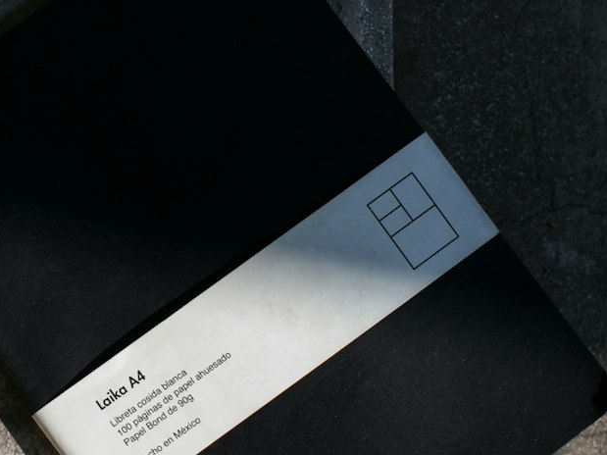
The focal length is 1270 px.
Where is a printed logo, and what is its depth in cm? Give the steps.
Location: (412, 220)
Edges: (388, 186), (434, 254)
Span in the image = √((434 - 388)² + (254 - 186)²) = 82 px
Real span ≈ 3.7 cm
Depth = focal length × real span / span in the image = 1270 × 3.7 / 82 = 57.3 cm
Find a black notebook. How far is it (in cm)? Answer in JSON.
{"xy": [231, 278], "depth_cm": 55.4}
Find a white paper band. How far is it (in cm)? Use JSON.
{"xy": [264, 325], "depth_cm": 55.5}
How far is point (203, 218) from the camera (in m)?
0.560
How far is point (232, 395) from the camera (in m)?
0.552
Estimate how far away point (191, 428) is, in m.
0.550
